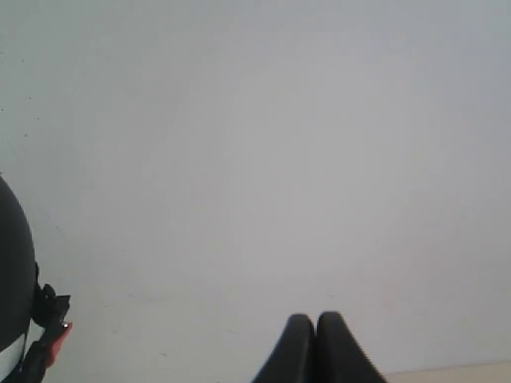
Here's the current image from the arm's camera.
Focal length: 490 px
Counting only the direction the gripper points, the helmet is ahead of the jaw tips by 18.5 cm.
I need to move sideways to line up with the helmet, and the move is 18.9 cm to the left.
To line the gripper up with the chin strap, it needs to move 18.7 cm to the left.
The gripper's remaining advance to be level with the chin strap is 19.1 cm.
